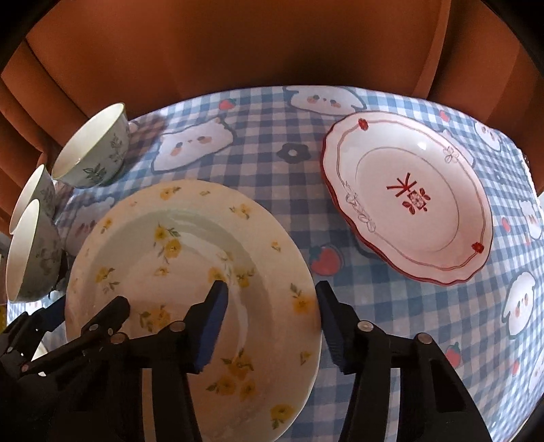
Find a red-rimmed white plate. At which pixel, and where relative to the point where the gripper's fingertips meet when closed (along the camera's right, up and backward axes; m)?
[408,197], offset (0.120, 0.068, -0.024)

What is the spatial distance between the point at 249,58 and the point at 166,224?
239mm

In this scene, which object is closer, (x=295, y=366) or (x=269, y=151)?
(x=295, y=366)

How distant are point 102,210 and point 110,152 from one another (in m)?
0.071

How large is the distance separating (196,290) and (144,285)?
0.047 meters

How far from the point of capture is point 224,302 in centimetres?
10.5

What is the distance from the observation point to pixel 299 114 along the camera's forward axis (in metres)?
0.221

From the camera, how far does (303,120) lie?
0.215m

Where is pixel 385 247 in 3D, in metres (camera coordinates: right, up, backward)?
(0.069, -0.008, -0.112)

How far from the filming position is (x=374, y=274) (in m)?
0.138

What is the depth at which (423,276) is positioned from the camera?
0.100 metres

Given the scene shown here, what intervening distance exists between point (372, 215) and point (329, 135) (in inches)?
2.90

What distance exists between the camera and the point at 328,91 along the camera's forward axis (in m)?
0.231

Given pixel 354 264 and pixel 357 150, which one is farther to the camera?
pixel 357 150

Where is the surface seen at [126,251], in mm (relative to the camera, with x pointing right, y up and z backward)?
(-115, -15, -139)

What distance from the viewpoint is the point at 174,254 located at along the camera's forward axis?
0.472 ft

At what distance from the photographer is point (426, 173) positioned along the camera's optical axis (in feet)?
0.528

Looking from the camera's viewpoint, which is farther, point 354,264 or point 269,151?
point 269,151
